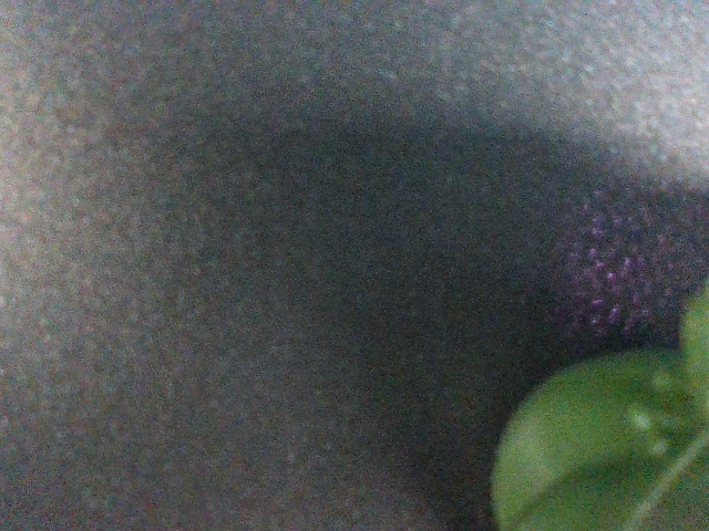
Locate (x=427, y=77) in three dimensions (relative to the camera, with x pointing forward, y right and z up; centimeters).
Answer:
(7.4, 0.8, 2.1)

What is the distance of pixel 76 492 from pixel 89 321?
19 millimetres

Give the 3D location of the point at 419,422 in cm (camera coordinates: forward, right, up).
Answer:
(7.5, 0.7, -1.7)

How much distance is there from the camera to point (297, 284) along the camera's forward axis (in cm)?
7.5

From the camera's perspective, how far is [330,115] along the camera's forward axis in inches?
2.93

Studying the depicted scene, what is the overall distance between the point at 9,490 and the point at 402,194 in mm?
55

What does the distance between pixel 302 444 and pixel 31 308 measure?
0.03 m

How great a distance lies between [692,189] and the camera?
7.4 cm

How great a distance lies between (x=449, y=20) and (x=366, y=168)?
19 millimetres

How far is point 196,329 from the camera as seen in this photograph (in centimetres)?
7.5

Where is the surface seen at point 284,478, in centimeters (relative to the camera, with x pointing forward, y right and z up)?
(7.5, -0.8, -2.4)

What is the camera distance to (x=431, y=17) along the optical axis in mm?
74

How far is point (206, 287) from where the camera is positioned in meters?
0.07

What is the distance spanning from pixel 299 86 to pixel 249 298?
0.079 feet

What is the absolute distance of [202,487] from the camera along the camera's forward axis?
75mm

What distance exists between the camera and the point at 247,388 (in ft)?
0.25

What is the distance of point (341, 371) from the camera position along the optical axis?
75mm
